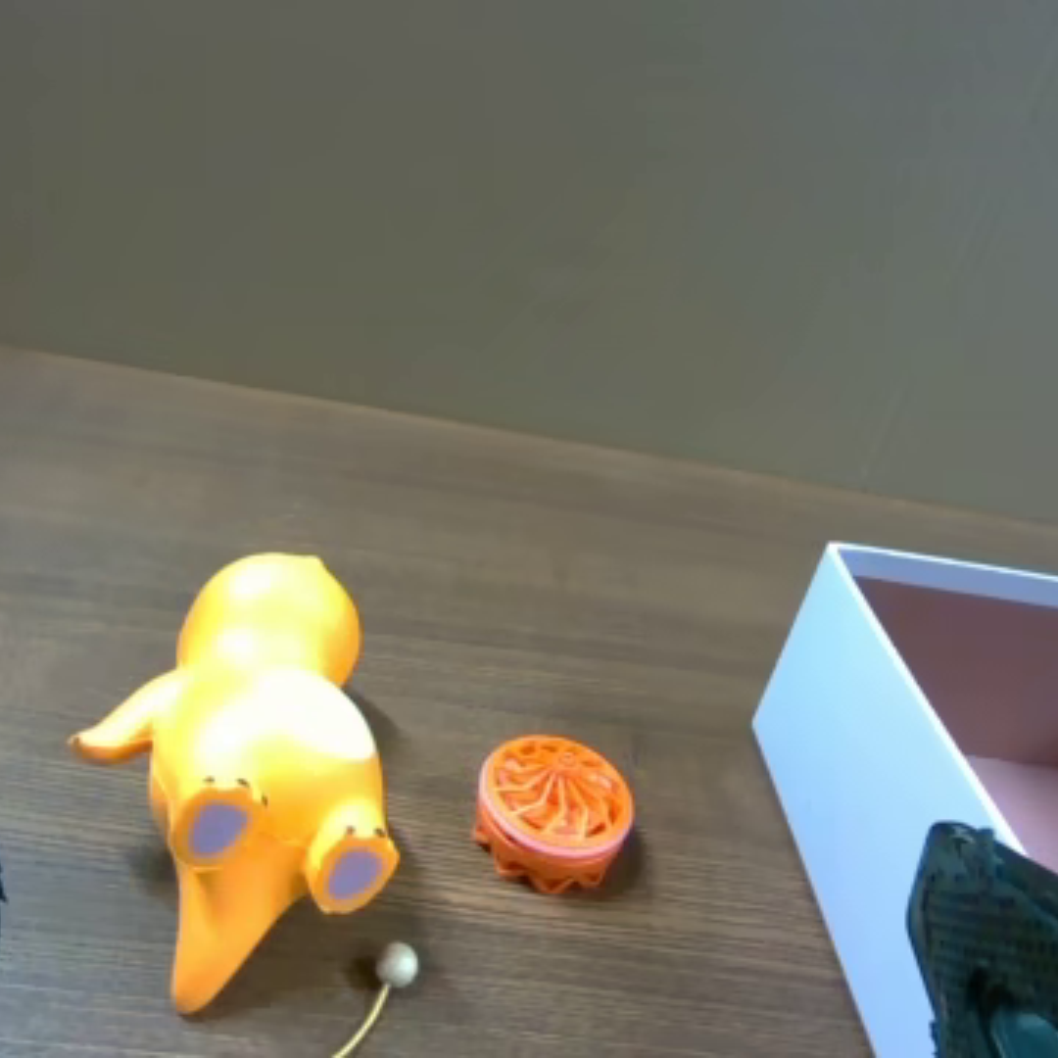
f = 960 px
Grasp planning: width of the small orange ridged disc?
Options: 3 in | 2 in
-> 2 in
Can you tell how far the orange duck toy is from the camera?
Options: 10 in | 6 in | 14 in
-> 10 in
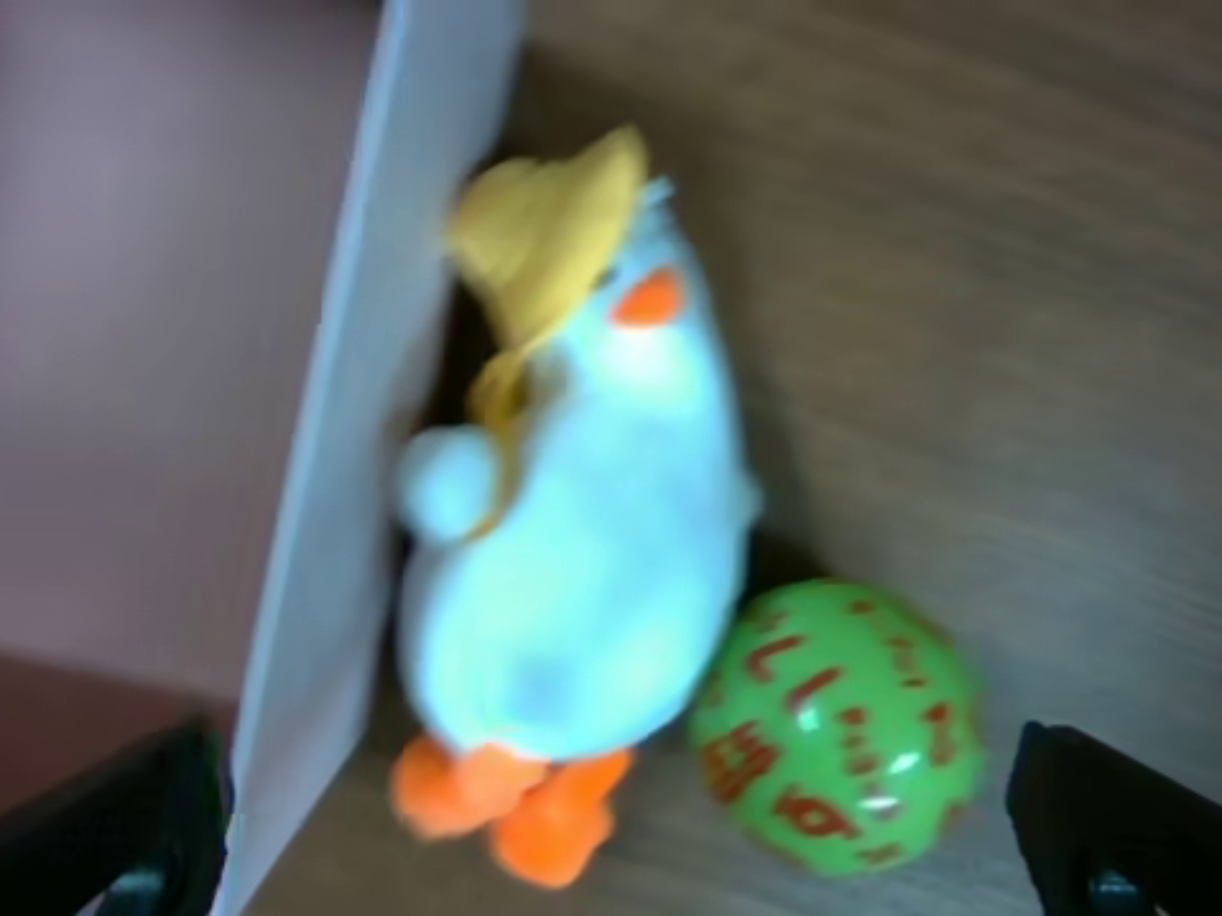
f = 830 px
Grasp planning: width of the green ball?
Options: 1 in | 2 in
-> 2 in
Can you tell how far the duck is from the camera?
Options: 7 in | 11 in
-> 7 in
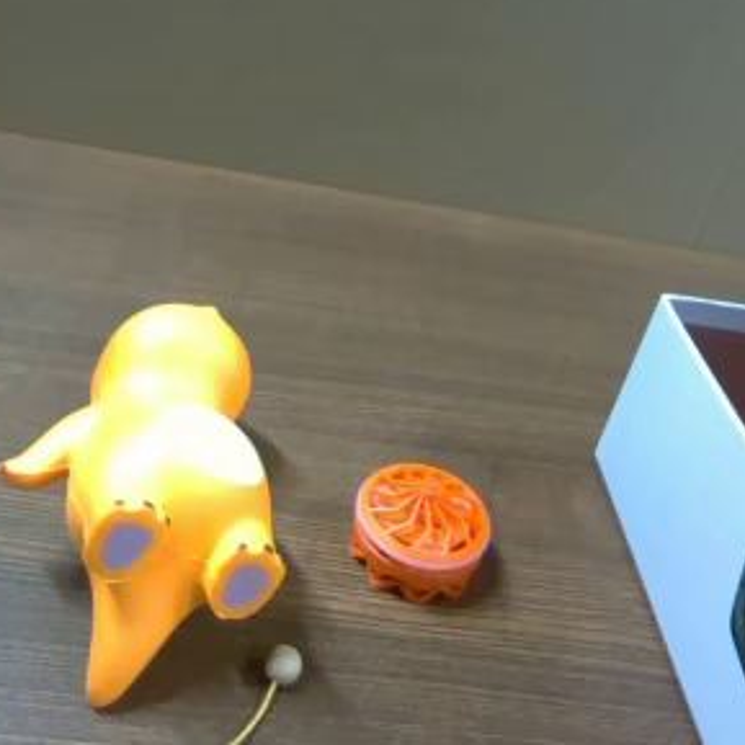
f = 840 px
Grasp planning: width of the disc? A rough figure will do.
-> 2 in
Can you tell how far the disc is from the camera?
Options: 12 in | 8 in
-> 12 in
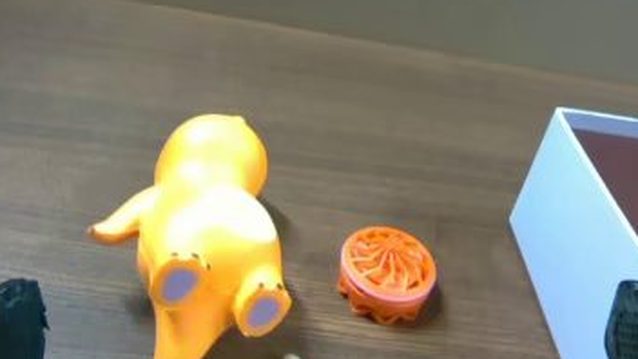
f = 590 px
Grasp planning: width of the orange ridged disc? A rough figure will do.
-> 2 in
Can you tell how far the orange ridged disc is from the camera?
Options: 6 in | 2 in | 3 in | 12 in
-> 12 in
